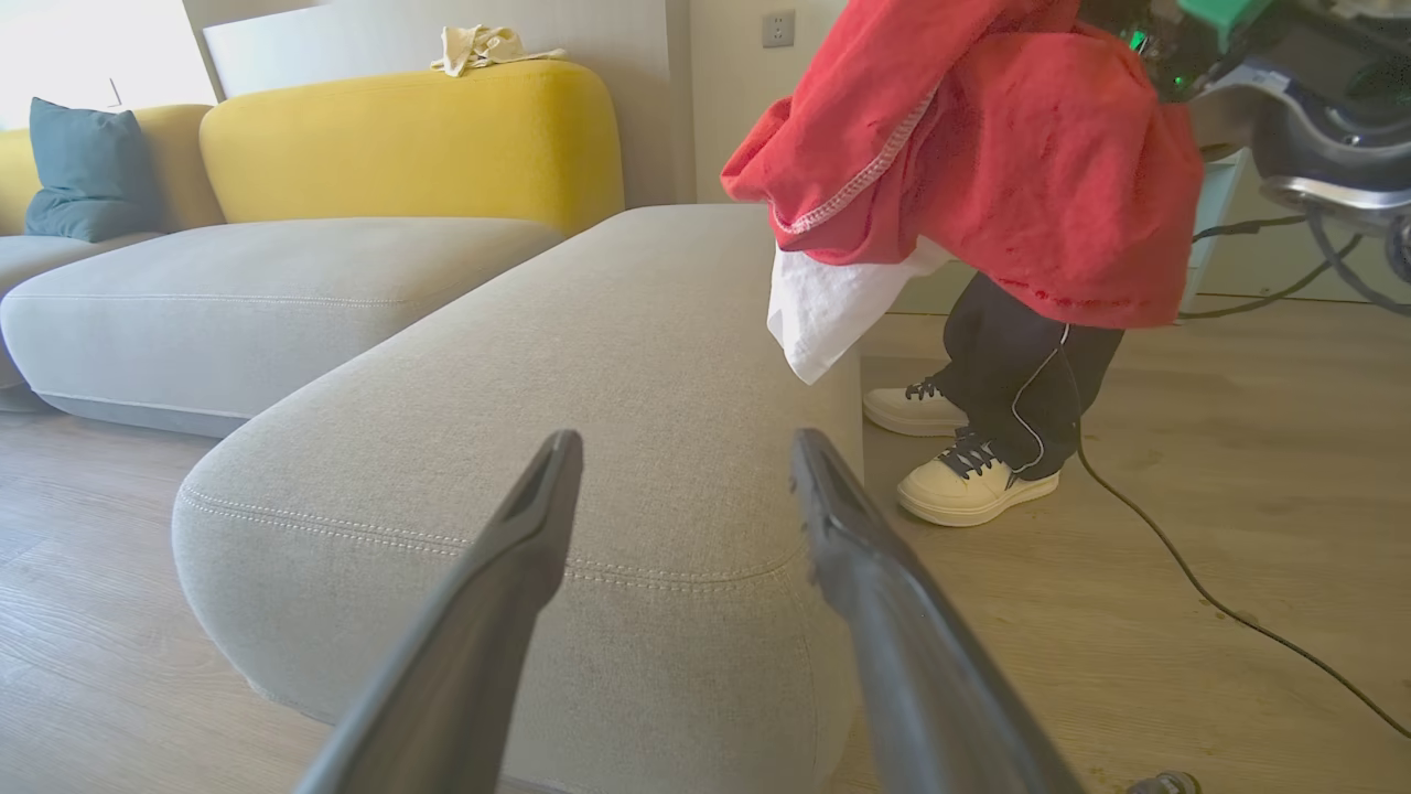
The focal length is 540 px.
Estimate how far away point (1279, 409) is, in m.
1.029
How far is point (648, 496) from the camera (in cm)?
36.0
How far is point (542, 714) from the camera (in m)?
0.368
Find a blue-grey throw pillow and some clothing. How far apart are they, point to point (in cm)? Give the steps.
Blue-grey throw pillow: pixel (105, 156), depth ≈ 126.7 cm
Clothing: pixel (972, 130), depth ≈ 18.0 cm
Difference across the image ≈ 166.5 cm
Depth difference = 126.7 - 18.0 = 108.7 cm
Total distance = sqrt(difference across the image^2 + depth difference^2) = sqrt(166.5^2 + 108.7^2) = 198.8 cm
